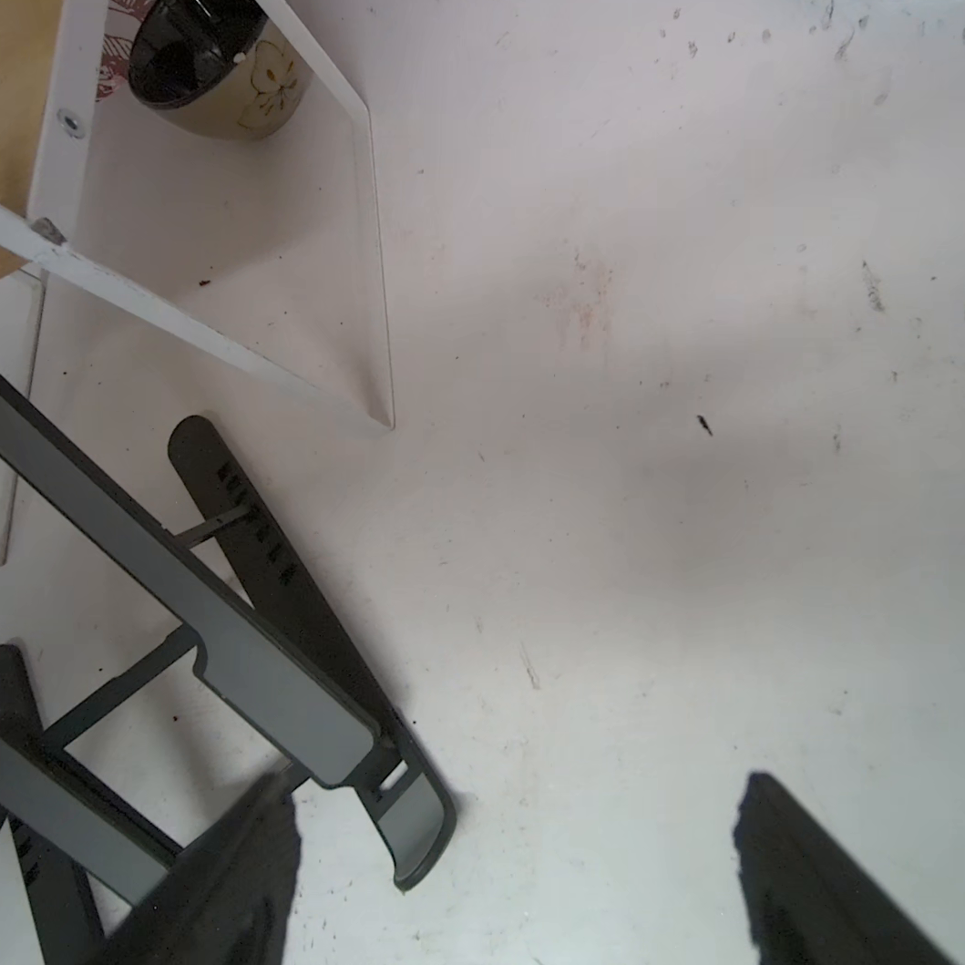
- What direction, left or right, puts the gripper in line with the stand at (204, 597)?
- Compared with the jaws, the stand at (204, 597) is off to the left.
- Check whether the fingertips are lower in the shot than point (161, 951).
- No.
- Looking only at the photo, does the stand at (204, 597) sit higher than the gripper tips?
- Yes.
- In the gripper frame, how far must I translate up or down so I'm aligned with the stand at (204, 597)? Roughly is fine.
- The gripper's vertical error to the stand at (204, 597), expressed in its own frame, is 5 centimeters down.
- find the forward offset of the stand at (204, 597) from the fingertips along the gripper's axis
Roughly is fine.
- The fingertips would draw level with the stand at (204, 597) after a forward move of 11 centimeters.
